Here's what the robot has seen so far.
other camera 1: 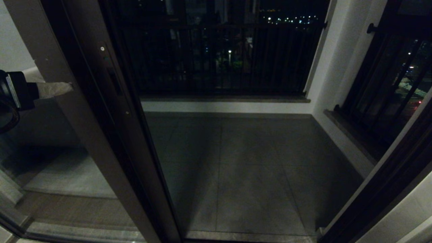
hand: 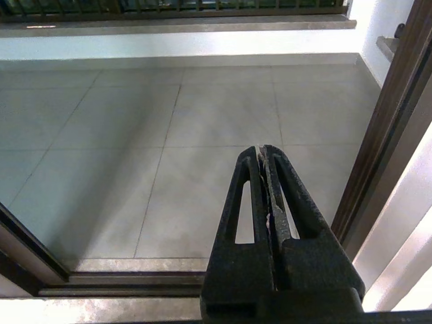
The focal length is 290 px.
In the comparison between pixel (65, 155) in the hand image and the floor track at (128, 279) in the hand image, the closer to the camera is the floor track at (128, 279) in the hand image.
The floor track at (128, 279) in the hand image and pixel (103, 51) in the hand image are 156 cm apart.
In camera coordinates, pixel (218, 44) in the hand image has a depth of 188 cm.
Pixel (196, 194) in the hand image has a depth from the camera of 121 cm.
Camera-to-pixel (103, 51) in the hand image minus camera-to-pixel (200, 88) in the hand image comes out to 26 cm.
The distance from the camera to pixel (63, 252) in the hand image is 108 cm.
